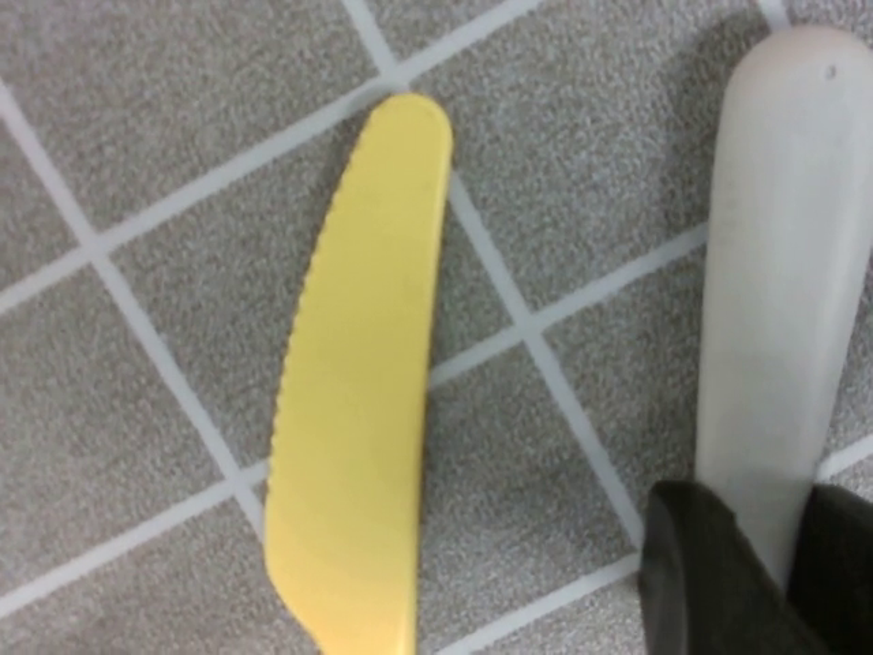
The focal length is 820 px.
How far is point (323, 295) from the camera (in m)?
0.119
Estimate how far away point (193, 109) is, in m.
0.122
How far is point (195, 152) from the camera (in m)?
0.123
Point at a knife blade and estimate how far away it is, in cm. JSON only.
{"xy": [356, 411], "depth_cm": 12.0}
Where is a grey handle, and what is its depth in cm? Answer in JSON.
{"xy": [791, 273], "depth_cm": 10.5}
